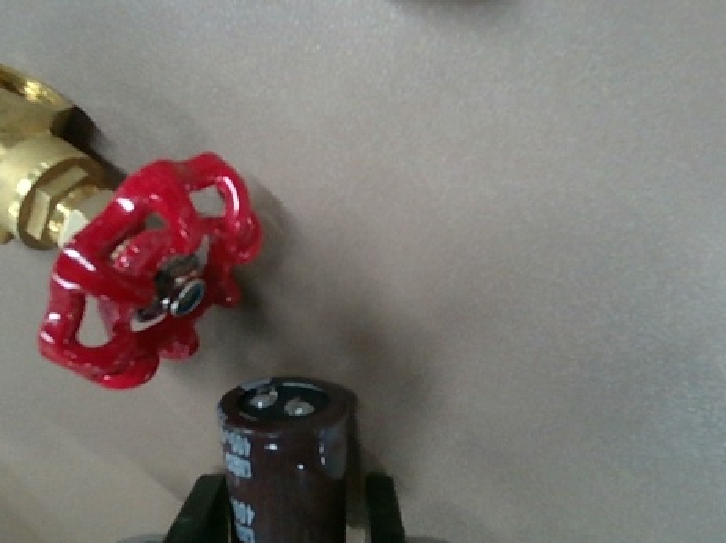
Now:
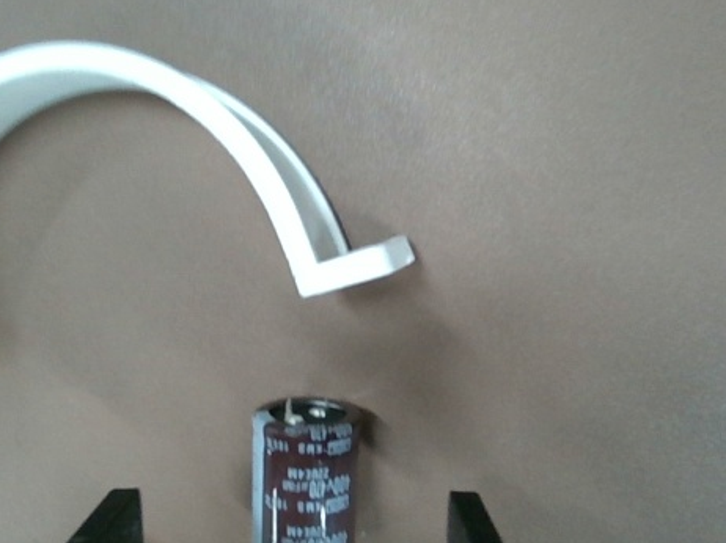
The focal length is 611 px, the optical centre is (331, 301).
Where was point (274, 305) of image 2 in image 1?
out of view
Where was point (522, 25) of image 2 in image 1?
out of view
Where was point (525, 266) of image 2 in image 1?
out of view
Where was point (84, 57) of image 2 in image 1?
out of view
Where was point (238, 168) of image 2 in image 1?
out of view
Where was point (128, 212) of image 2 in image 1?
out of view
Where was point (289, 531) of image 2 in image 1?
out of view
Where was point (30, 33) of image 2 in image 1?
out of view
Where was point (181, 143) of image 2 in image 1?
out of view
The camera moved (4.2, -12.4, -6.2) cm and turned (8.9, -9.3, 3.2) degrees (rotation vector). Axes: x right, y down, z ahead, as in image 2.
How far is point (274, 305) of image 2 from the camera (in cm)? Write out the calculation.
Same point in image 1: out of view, so can't triangulate
Estimated depth ~ 18.5 cm
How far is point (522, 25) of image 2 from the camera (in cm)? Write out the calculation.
Same point in image 1: out of view, so can't triangulate
Estimated depth ~ 15.6 cm
